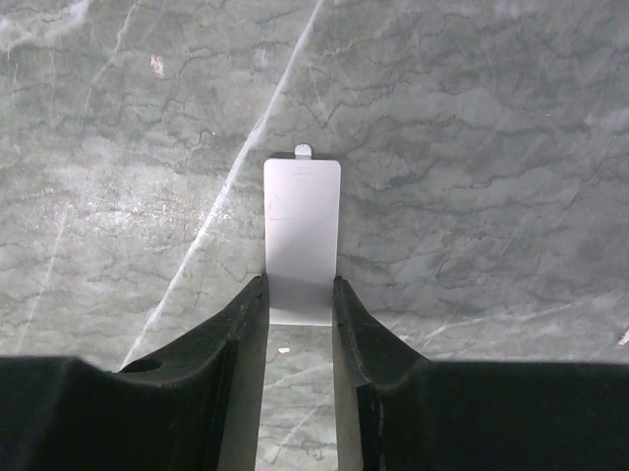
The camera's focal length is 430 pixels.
How far is the spot at 625,214 from where the picture was taken? Give it in inches. Leave out the unit.
5.4

Order the spot at 447,264 and the spot at 53,39 by distance to the camera: which is closest?
spot at 53,39

What distance separates the spot at 36,327 from the camera? Give it in inches. Leave out the unit.
6.4

What's the depth to the spot at 387,334? Give it in inches. Leave out the unit.
3.7

